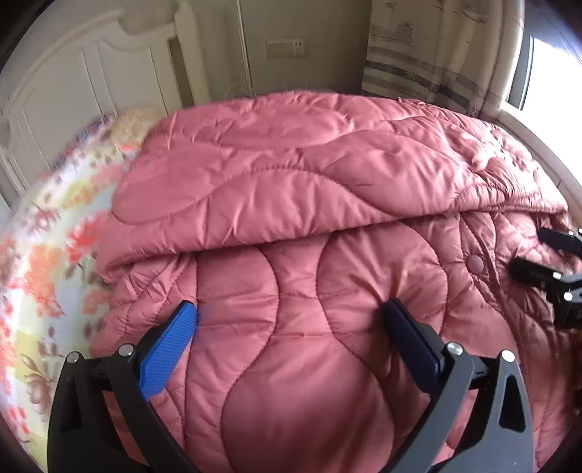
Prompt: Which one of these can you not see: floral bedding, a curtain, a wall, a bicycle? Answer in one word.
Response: Bicycle

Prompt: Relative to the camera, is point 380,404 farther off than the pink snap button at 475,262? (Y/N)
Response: N

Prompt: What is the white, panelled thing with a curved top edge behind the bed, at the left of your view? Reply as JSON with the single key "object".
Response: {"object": "headboard"}

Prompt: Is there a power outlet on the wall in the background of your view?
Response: Yes, there is.

